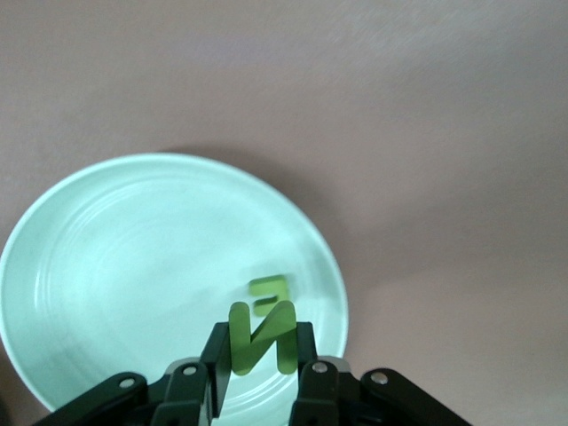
how far is the surface at 356,27 from the surface at 438,302 in real life
Tell me briefly.
Close to 7.1 in.
Give the depth of the surface at 298,102 relative to the camera. Answer in a sentence.
Its depth is about 7.7 in.
Could you tell me how far apart the surface at 46,285 and the surface at 544,339 really are? Tell me briefly.
13.1 in or so.
what depth is the surface at 356,27 at
Answer in a sentence.
The surface at 356,27 sits about 7.3 in away.
How far into the scene is the surface at 438,302, counting from the camera? Answer in a sentence.
The depth is 9.1 in.
The surface at 46,285 or the surface at 539,346: which one is farther away from the camera? Tell me briefly.
Probably the surface at 539,346.
Could you estimate how far the surface at 544,339 is from the camera? Tell me briefly.
About 9.5 in.
How far back from the lens is the surface at 288,327? Tell me briefly.
About 5.8 in.
